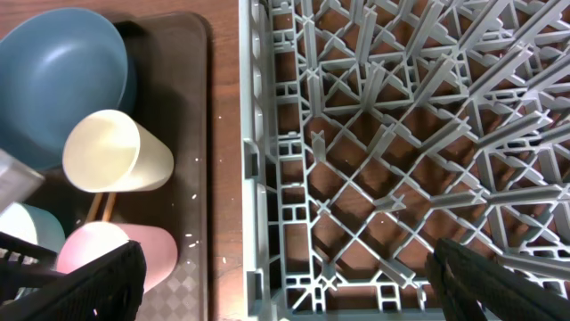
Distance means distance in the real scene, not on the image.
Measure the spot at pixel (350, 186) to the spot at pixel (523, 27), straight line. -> Approximately 22.7 cm.
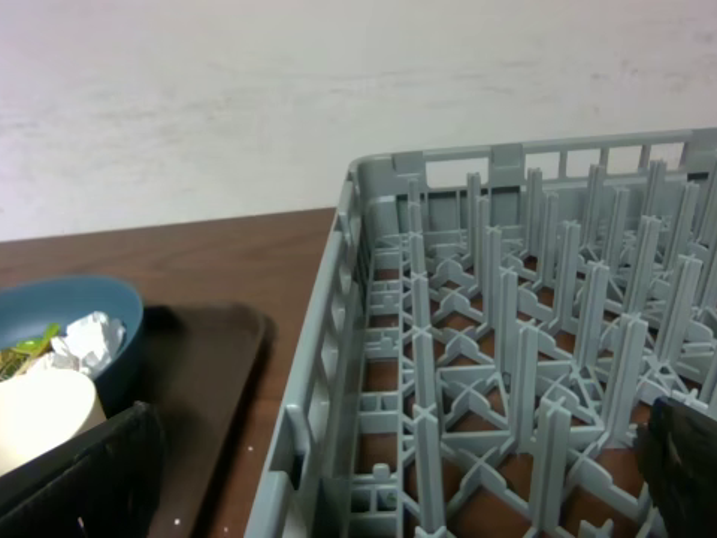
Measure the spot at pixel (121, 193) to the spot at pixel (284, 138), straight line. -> Approximately 21.3 cm.
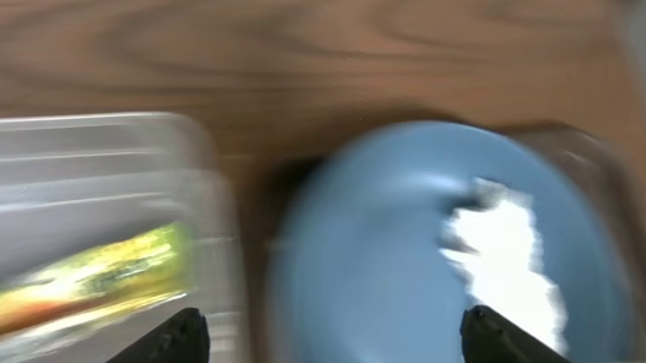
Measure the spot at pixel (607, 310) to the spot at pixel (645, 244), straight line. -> Approximately 10.4 cm.
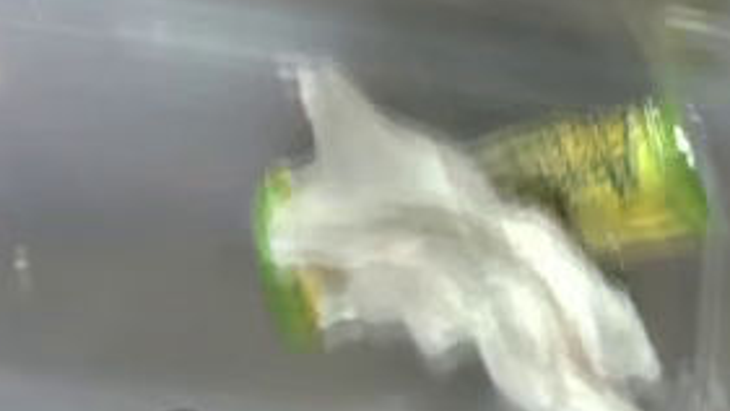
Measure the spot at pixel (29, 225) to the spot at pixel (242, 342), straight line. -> Approximately 7.4 cm.
